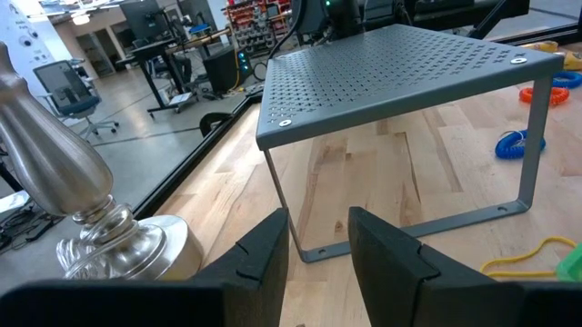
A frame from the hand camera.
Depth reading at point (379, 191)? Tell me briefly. From the lens, point (379, 191) is about 13.4 inches away.
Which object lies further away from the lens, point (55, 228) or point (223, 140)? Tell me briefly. Of point (55, 228) and point (223, 140), the more remote from the camera is point (55, 228).
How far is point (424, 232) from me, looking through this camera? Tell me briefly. The estimated depth of point (424, 232) from the camera is 10.7 inches.
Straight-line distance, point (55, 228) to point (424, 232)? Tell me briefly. The straight-line distance between point (55, 228) and point (424, 232) is 120.2 inches.
